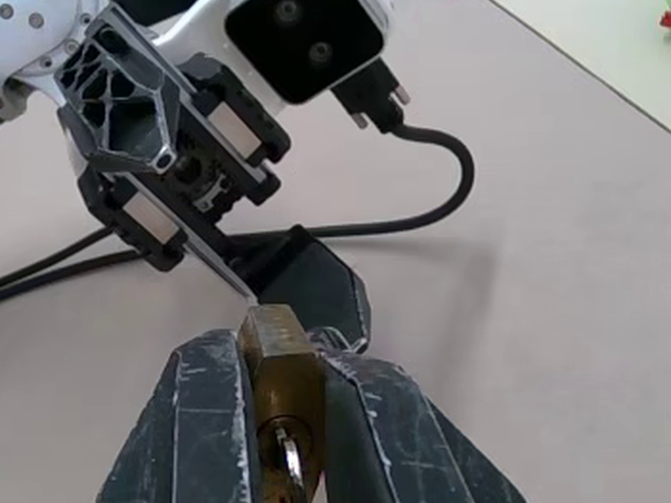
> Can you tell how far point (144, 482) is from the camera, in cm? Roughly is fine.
6 centimetres
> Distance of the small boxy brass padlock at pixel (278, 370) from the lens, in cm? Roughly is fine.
9 centimetres
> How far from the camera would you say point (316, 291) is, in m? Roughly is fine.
0.24 metres
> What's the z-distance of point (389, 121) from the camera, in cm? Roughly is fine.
27 centimetres
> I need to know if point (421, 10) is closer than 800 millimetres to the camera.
Yes
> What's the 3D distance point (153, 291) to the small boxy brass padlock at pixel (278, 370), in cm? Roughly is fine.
28 centimetres
